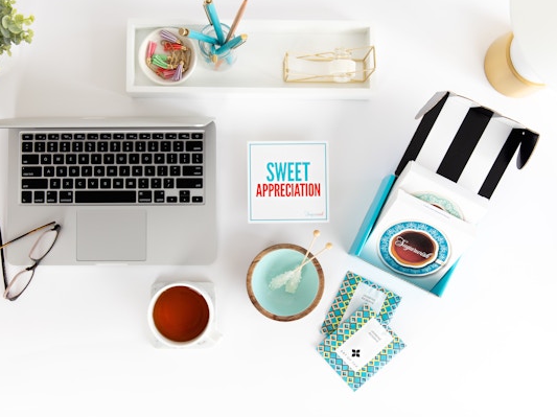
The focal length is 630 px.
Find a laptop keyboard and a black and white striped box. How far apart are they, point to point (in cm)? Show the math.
Laptop keyboard: pixel (112, 166), depth ≈ 89.0 cm
Black and white striped box: pixel (441, 163), depth ≈ 91.1 cm
Gap in the image plane ≈ 46.8 cm
Depth gap = 91.1 - 89.0 = 2.1 cm
Total distance = sqrt(gap in the image plane^2 + depth gap^2) = sqrt(46.8^2 + 2.1^2) = 46.8 cm
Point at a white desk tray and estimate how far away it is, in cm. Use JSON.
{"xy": [256, 59], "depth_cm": 90.2}
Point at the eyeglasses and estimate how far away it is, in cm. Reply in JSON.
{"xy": [33, 255], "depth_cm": 89.2}
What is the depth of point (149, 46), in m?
0.878
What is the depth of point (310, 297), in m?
0.882
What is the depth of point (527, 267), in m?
0.915
